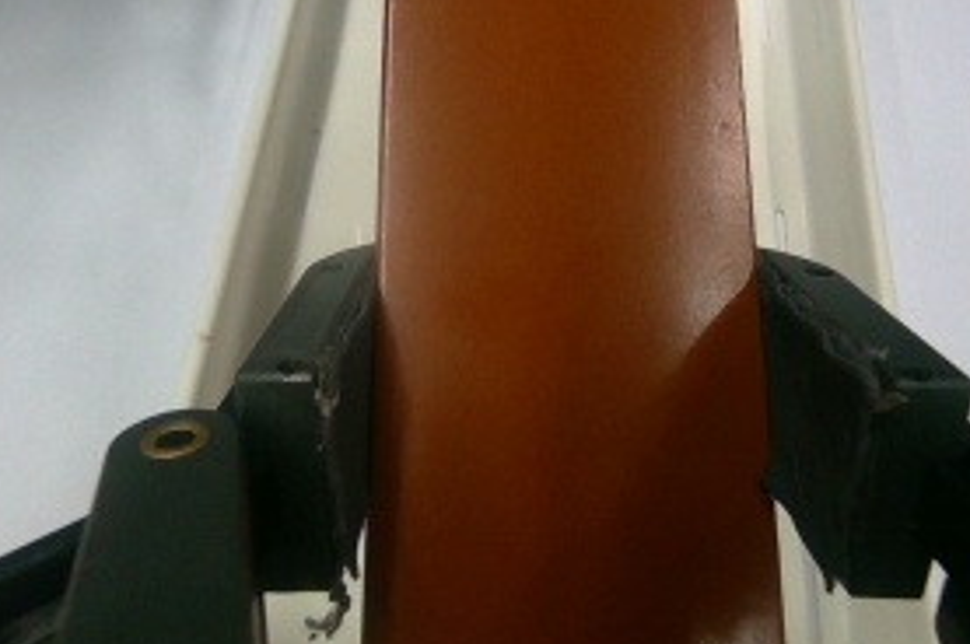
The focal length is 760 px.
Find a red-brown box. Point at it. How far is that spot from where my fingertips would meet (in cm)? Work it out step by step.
Where the fingertips would meet: at (549, 316), depth ≈ 11.2 cm
Red-brown box: at (562, 204), depth ≈ 8.5 cm
Forward = object depth - fingertip depth = 8.5 - 11.2 = -2.7 cm
Right of the fingertips ≈ -0.1 cm
Down from the fingertips ≈ -1.4 cm
Straight-line distance = √(forward² + right² + down²) = √((-2.7)² + (-0.1)² + (-1.4)²) = 3.0 cm
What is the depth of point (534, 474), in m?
0.080
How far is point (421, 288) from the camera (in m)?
0.082
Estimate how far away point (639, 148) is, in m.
0.086
